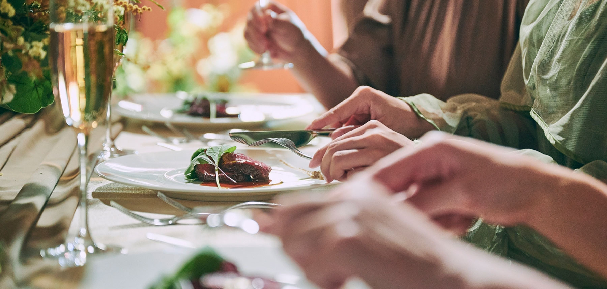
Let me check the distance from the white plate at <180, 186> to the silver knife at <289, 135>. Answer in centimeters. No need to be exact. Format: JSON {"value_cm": 17}
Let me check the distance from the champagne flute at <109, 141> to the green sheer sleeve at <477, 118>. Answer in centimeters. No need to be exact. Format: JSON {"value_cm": 46}
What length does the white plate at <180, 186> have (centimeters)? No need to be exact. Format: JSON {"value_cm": 24}
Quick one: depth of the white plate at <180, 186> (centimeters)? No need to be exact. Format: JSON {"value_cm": 79}
